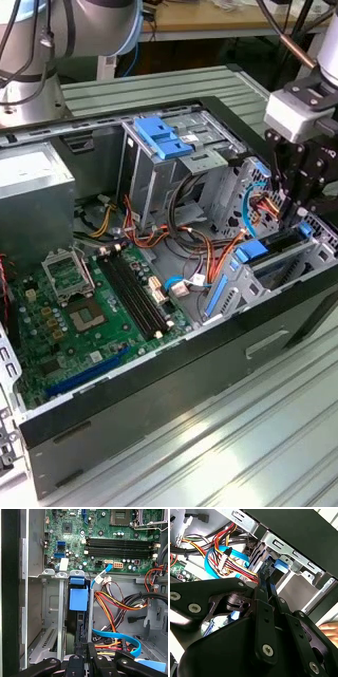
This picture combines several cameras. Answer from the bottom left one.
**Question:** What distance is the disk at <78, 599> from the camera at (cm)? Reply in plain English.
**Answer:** The z-distance from the camera to the disk at <78, 599> is 16.6 cm.

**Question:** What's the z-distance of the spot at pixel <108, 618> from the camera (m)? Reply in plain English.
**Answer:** The distance from the camera to the spot at pixel <108, 618> is 0.252 m.

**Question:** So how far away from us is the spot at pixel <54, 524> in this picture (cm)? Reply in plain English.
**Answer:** The camera sees the spot at pixel <54, 524> at a depth of 29.1 cm.

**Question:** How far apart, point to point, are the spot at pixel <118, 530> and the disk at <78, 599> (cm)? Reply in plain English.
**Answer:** The Euclidean distance from the spot at pixel <118, 530> to the disk at <78, 599> measures 20.7 cm.

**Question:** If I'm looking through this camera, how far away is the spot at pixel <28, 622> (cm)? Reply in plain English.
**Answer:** The z-distance from the camera to the spot at pixel <28, 622> is 21.9 cm.

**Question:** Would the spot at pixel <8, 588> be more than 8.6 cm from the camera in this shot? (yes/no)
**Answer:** Yes.

